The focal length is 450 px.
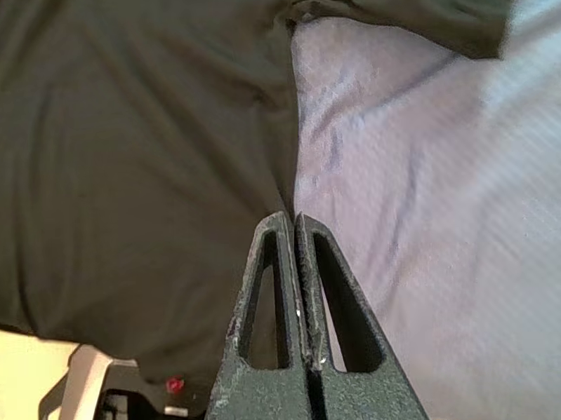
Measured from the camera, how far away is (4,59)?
0.425m

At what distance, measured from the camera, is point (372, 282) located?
0.367 m

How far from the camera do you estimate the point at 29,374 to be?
1280mm

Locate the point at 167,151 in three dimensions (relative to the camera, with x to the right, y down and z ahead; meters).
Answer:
(-0.099, -0.051, 0.395)

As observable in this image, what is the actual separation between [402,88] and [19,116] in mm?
352

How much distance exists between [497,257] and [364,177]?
117 mm

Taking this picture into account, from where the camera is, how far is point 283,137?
37.6 cm

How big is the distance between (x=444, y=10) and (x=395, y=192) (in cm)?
13.4

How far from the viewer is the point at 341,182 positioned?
1.244 ft

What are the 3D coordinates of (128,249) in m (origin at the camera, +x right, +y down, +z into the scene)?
(-0.141, 0.037, 0.411)

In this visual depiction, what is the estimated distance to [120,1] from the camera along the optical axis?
1.263 feet

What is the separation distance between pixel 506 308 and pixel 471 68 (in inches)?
7.33

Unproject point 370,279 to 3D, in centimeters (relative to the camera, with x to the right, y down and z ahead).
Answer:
(7.2, 5.6, 36.8)

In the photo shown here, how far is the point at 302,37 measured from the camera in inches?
15.08

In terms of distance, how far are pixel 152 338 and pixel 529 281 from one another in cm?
31.5

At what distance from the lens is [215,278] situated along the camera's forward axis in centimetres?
38.7

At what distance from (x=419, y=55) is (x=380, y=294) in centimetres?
19.4

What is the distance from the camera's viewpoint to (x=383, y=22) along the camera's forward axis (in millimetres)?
355
